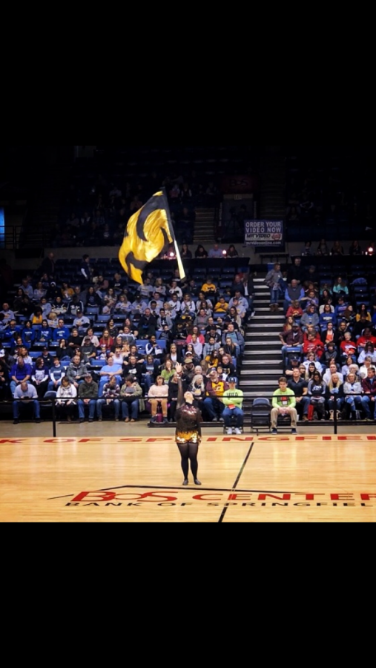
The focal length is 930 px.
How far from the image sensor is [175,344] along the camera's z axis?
2239 centimetres

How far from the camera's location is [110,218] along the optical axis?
30969 mm

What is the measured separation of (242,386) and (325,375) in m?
2.50

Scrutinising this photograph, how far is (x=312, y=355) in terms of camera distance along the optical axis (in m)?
21.4

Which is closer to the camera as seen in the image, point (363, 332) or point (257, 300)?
point (363, 332)

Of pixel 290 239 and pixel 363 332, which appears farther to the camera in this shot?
pixel 290 239

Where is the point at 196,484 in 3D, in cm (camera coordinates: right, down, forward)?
(12, 221, 1373)

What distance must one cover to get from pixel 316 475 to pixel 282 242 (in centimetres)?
1437

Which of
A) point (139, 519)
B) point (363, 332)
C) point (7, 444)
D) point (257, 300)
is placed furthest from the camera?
point (257, 300)

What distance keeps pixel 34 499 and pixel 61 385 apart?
8914 millimetres

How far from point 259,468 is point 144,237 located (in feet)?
30.0

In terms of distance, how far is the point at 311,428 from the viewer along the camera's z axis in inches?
788

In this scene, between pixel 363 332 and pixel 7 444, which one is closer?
pixel 7 444

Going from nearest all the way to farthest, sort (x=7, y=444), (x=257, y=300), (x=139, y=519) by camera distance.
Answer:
(x=139, y=519) → (x=7, y=444) → (x=257, y=300)

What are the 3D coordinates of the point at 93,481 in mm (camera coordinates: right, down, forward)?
(-1445, 2241, 14180)

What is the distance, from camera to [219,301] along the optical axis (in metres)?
25.1

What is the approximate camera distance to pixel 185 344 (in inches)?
893

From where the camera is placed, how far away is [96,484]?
13914mm

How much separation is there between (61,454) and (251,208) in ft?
55.4

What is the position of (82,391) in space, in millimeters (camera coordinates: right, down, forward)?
(-2450, 1337, 21672)

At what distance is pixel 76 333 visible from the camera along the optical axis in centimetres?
2373

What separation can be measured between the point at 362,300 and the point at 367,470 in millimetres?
10918

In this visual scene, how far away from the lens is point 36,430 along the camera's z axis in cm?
2062
